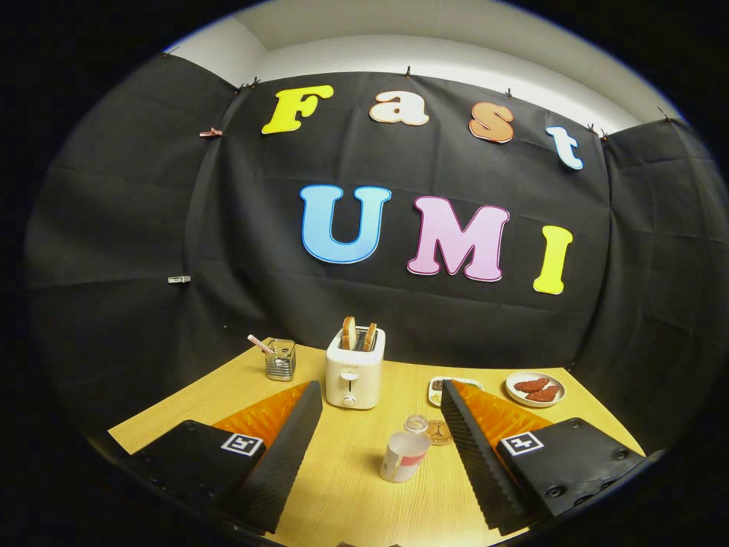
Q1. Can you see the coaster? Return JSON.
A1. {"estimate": true}

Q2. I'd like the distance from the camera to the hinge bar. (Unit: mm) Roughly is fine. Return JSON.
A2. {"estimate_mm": null}

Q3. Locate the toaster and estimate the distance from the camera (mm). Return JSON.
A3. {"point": [355, 368], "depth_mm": 471}

